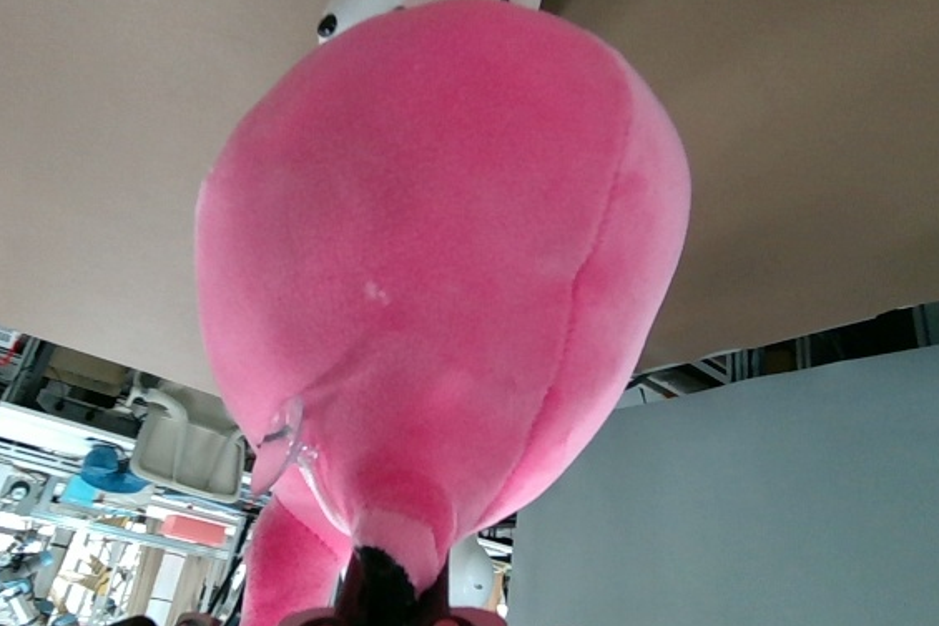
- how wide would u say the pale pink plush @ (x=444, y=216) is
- Around 12.1 centimeters, I'd say.
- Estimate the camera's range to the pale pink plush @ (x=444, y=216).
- Close to 14.8 centimeters.
